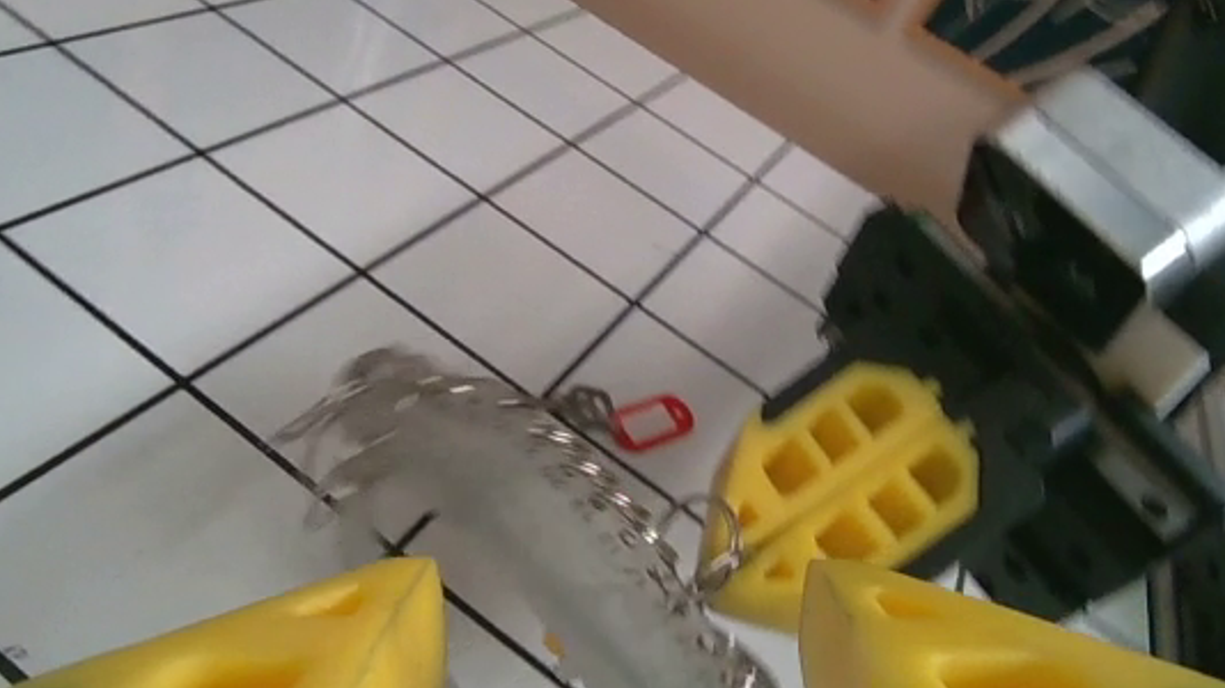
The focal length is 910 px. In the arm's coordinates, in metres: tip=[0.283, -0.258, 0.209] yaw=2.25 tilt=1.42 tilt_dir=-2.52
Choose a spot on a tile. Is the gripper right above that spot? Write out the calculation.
Tile: pixel (1, 370)
Spot straight below the gripper: below the image
Error right in the image: about -0.150 m
Error up in the image: about 0.170 m
Image right, in the arm's axes = (cos(yaw), sin(yaw)) = (cos(2.25), sin(2.25)) = (-0.628, 0.778)
Image up, in the arm's axes = (-sin(yaw), cos(yaw)) = (-0.778, -0.628)
Move = error right * image right + error up * image up = -0.150 * (-0.628, 0.778) + 0.170 * (-0.778, -0.628) = (-0.038, -0.223) m
New position = tip + move = (0.283, -0.258) + (-0.038, -0.223) = (0.245, -0.481) m
Distance to move = sqrt((-0.038)^2 + (-0.223)^2) = 0.226 m
Lined up (within 0.02 m)? 0.226 >= 0.02, so no
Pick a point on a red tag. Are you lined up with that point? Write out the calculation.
Red tag: pixel (631, 432)
Spot straight below the gripper: below the image
Error right in the image: about 0.082 m
Error up in the image: about 0.229 m
Image right, in the arm's axes = (cos(yaw), sin(yaw)) = (cos(2.25), sin(2.25)) = (-0.628, 0.778)
Image up, in the arm's axes = (-sin(yaw), cos(yaw)) = (-0.778, -0.628)
Move = error right * image right + error up * image up = 0.082 * (-0.628, 0.778) + 0.229 * (-0.778, -0.628) = (-0.230, -0.080) m
New position = tip + move = (0.283, -0.258) + (-0.230, -0.080) = (0.053, -0.338) m
Distance to move = sqrt((-0.230)^2 + (-0.080)^2) = 0.244 m
Lined up (within 0.02 m)? 0.244 >= 0.02, so no
